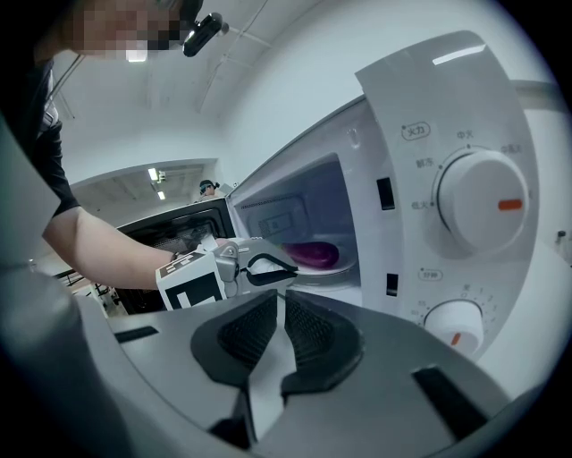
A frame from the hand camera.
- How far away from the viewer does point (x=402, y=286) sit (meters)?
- Point (x=402, y=286) sits about 0.090 m away.
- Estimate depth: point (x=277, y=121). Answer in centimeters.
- Roughly 133.8 cm.
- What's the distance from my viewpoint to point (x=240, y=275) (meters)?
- It's about 0.182 m away.
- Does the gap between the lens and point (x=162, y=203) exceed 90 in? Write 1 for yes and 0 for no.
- 1
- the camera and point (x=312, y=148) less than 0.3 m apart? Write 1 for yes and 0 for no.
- 1
